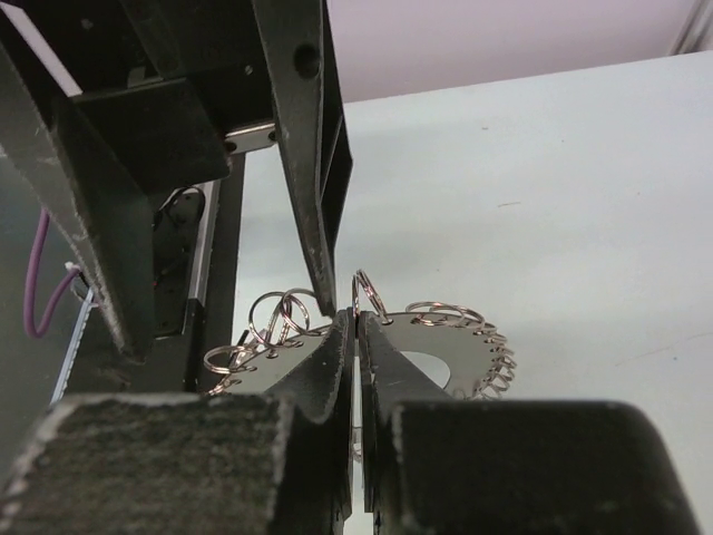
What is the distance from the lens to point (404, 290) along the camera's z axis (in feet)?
1.461

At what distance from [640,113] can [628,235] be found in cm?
21.6

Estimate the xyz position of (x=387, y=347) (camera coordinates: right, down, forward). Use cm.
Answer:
(0.6, 1.9, 10.8)

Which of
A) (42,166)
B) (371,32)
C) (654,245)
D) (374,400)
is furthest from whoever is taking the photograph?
(371,32)

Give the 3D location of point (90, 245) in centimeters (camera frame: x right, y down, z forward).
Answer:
(-8.6, -0.8, 13.7)

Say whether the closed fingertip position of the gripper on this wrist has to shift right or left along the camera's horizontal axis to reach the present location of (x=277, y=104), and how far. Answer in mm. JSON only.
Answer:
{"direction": "left", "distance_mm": 25}

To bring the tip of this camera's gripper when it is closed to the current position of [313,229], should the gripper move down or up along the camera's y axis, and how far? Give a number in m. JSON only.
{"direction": "up", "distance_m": 0.030}

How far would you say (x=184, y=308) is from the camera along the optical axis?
0.450 meters

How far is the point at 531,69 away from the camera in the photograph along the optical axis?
0.669m

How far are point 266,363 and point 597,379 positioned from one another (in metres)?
0.315

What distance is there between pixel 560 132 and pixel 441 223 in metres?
0.219

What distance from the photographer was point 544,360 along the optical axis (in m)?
0.389

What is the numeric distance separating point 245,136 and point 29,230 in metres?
0.518

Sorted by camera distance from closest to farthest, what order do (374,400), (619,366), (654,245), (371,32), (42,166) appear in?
(374,400) < (42,166) < (619,366) < (654,245) < (371,32)

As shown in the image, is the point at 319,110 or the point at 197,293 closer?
the point at 319,110

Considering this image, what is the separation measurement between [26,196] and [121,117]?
22.47 inches

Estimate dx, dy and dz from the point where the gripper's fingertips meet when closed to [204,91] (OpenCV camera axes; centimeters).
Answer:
(-5.9, -8.5, 1.5)

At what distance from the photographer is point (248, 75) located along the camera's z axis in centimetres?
16.3

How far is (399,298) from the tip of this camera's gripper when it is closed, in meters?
0.294

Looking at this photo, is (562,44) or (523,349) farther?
(562,44)

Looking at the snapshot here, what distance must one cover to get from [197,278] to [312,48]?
0.385 m

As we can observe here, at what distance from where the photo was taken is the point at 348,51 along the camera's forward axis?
619 millimetres

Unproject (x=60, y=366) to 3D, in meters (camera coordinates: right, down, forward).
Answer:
(-0.299, 0.095, 0.428)

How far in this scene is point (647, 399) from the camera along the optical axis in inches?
14.19

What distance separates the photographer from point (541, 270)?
44.2 cm

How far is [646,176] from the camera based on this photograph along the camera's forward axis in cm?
50.0

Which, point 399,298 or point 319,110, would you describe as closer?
point 319,110
